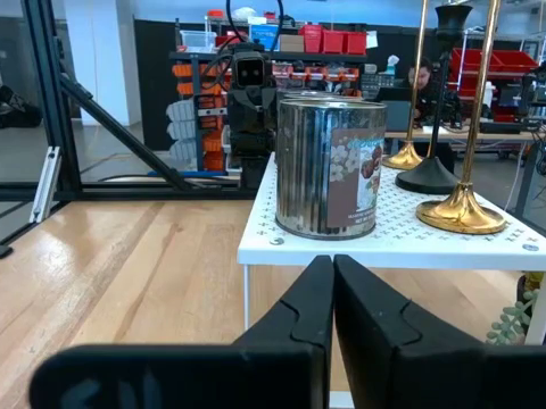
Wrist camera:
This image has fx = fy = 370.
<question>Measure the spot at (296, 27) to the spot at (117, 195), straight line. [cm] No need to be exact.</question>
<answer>195 centimetres</answer>
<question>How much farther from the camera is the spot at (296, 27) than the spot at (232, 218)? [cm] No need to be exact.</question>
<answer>164 centimetres</answer>
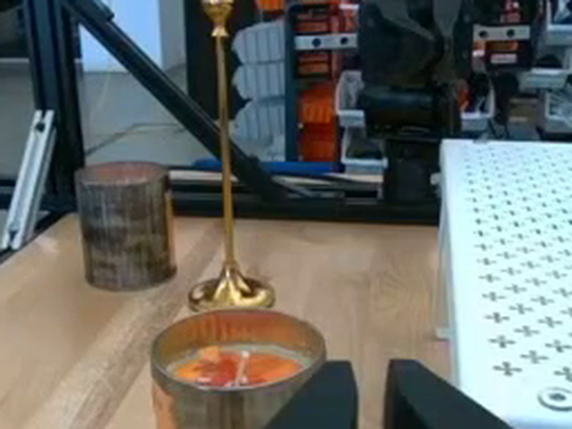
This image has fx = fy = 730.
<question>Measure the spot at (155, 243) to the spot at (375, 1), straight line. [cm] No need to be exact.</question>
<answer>25 centimetres</answer>
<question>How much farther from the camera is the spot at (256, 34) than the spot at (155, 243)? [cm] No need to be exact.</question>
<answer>227 centimetres</answer>
